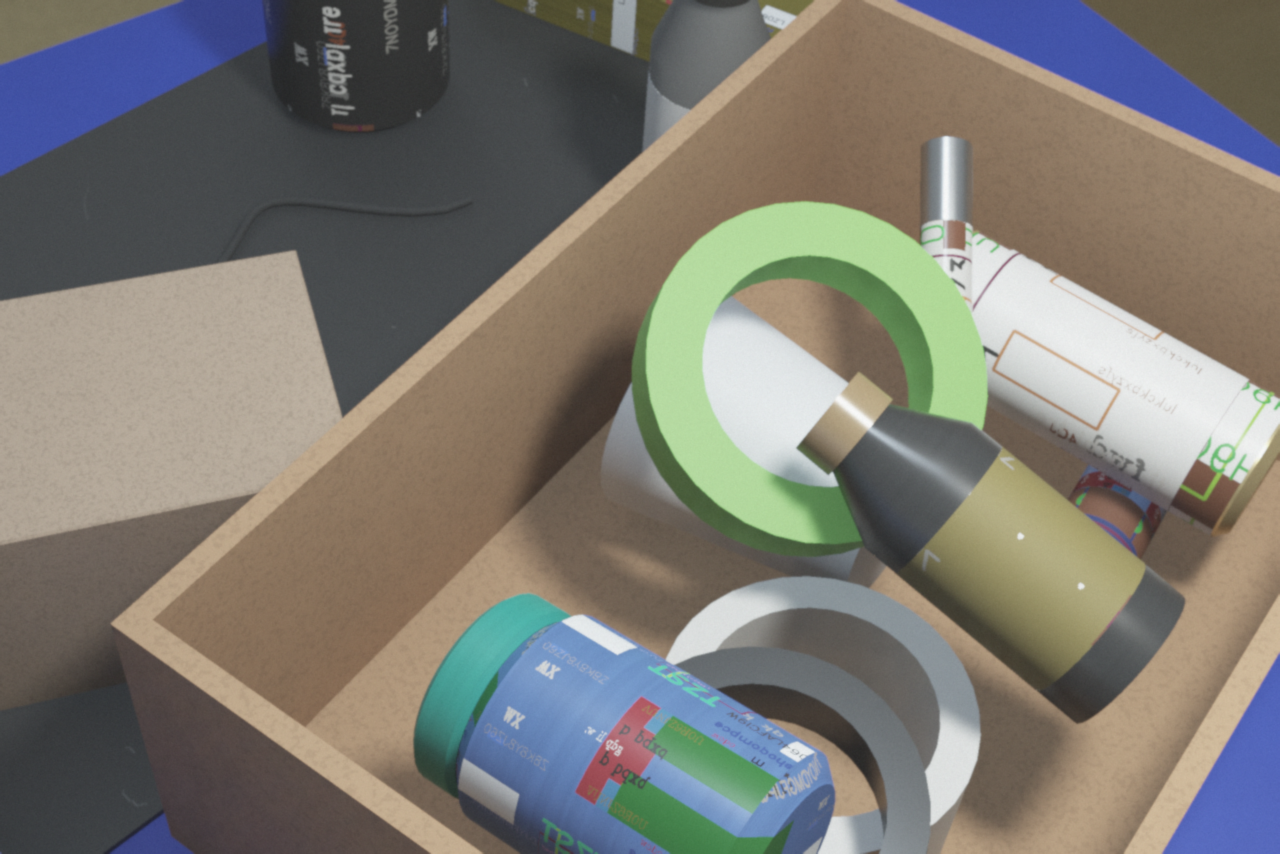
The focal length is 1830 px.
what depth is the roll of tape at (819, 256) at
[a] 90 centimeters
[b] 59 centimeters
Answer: b
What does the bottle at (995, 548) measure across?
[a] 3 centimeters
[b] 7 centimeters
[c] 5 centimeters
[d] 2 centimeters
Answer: c
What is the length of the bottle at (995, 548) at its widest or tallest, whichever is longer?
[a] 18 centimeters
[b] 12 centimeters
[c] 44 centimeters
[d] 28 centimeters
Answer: b
